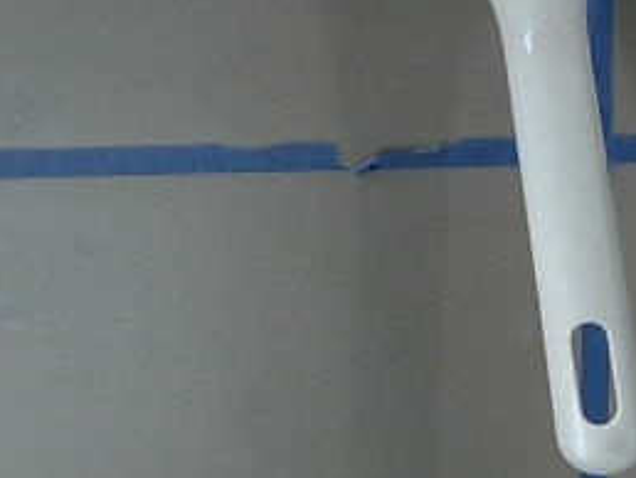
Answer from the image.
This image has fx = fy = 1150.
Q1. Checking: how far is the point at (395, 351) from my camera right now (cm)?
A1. 39.2 cm

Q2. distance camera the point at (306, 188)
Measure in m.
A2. 0.377 m

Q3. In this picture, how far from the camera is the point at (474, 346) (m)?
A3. 0.388 m

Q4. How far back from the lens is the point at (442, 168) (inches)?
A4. 14.6 in

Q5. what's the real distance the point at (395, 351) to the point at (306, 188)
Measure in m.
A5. 0.064 m

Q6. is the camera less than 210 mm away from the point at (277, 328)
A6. no

